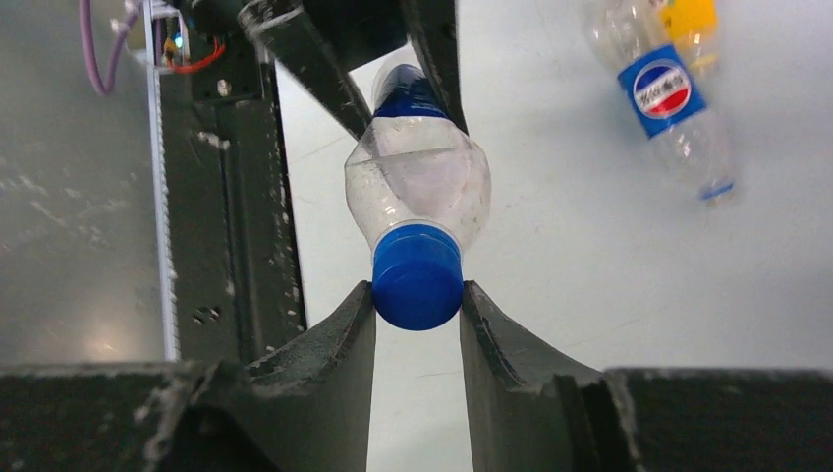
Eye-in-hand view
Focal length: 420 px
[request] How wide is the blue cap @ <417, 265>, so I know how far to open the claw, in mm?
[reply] 28 millimeters.
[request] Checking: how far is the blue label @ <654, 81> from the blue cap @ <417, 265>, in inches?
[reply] 16 inches.
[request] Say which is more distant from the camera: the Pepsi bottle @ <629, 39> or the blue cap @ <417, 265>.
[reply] The Pepsi bottle.
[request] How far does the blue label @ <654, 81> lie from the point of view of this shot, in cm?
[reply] 41 centimeters.
